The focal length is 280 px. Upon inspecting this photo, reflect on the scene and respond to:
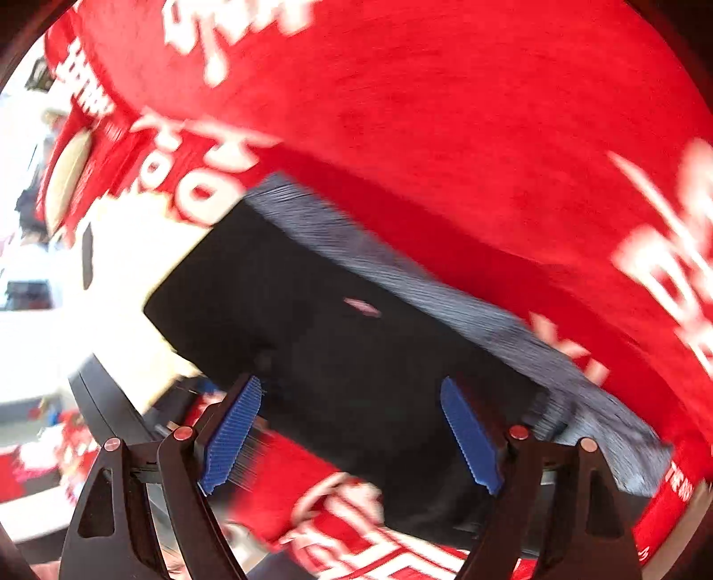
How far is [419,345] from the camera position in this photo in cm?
21.6

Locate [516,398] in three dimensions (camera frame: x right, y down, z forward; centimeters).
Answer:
(13.8, 7.8, 19.1)

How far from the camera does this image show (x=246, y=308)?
0.728ft

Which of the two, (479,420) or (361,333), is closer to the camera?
(479,420)

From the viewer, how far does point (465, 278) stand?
22.8cm

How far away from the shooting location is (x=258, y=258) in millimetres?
231

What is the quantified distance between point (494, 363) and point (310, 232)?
195 millimetres

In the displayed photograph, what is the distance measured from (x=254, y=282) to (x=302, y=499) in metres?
0.238

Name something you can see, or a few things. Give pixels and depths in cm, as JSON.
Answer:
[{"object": "pants", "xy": [312, 303], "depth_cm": 22.4}]

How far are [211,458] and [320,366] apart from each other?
0.155 m

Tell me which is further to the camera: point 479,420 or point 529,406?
point 529,406

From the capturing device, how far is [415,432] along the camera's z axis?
207 millimetres

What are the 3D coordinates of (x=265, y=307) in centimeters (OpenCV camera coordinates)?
(-7.3, 0.2, 22.3)

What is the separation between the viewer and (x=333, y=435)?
21.3 cm

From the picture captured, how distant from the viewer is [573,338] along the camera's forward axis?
20.0cm

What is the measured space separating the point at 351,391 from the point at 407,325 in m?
0.070

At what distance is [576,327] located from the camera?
0.651 ft

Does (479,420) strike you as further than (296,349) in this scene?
No
